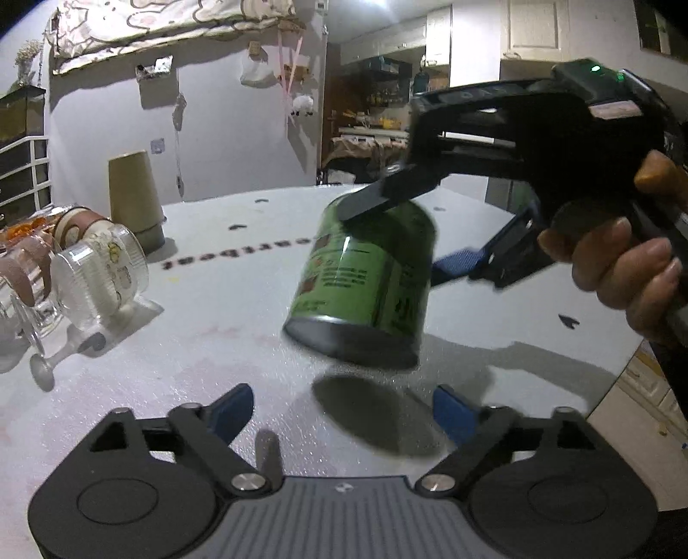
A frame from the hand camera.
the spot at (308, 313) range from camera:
13.5 cm.
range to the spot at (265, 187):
120.7 cm.
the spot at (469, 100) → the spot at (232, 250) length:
31.4 cm.
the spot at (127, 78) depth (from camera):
70.7 cm.
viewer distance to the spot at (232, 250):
35.4 cm.
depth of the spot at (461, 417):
11.0 cm.
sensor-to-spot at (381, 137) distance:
248.4 cm.
